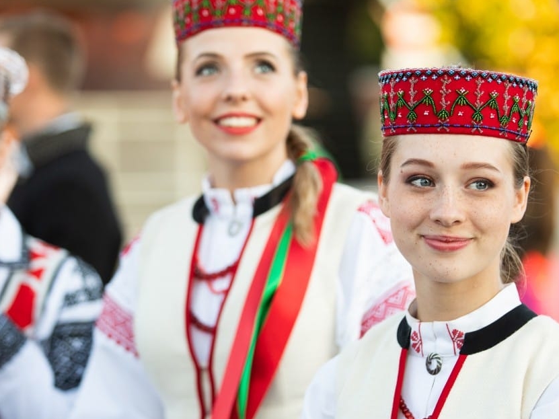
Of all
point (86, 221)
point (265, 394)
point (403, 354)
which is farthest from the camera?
point (86, 221)

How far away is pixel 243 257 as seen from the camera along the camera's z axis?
241cm

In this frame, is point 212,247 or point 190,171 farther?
point 190,171

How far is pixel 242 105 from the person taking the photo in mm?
2399

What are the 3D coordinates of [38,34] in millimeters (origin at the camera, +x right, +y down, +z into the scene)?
(-1040, -755, 4436)

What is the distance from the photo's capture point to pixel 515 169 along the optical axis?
1.84 meters

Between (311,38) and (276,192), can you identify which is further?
(311,38)

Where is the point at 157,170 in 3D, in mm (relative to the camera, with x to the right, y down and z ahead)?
(-1452, -463, 12147)

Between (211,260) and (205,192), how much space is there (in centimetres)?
18

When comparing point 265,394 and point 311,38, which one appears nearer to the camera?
point 265,394

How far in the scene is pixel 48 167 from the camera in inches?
162

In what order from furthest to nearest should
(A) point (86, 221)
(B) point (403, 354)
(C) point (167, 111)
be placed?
(C) point (167, 111)
(A) point (86, 221)
(B) point (403, 354)

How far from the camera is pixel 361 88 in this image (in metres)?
12.1

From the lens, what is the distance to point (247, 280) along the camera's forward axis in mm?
2378

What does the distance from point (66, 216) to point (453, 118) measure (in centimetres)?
245

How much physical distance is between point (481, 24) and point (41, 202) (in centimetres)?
397

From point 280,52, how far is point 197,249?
0.52 metres

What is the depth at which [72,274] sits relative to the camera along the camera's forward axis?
9.44 ft

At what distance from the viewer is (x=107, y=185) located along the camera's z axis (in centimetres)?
419

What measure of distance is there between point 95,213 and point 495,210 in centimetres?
246

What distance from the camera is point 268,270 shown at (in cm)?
236

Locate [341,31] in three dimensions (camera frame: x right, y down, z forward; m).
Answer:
(0.75, -2.15, 12.36)

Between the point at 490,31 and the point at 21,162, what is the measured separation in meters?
3.68
